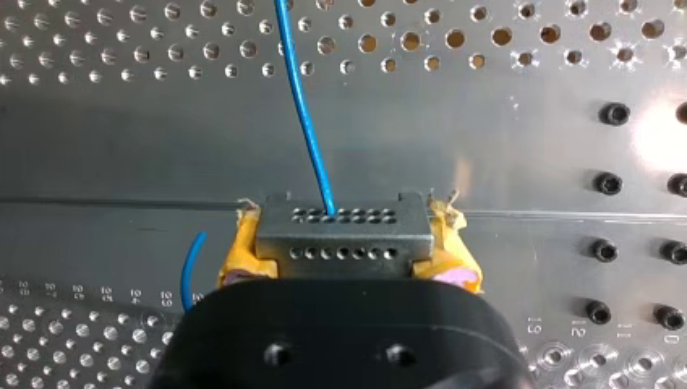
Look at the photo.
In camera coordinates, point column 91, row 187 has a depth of 27.9 cm.
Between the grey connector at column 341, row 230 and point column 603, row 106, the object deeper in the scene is point column 603, row 106.
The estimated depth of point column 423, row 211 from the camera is 12.8 cm.
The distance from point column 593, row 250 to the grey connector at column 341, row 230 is 15.8 cm.
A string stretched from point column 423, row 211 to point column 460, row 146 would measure 11.1 cm.
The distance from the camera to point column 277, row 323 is 7.9 cm.
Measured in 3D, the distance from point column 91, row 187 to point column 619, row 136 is 27.4 cm.
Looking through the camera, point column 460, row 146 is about 23.0 cm away.
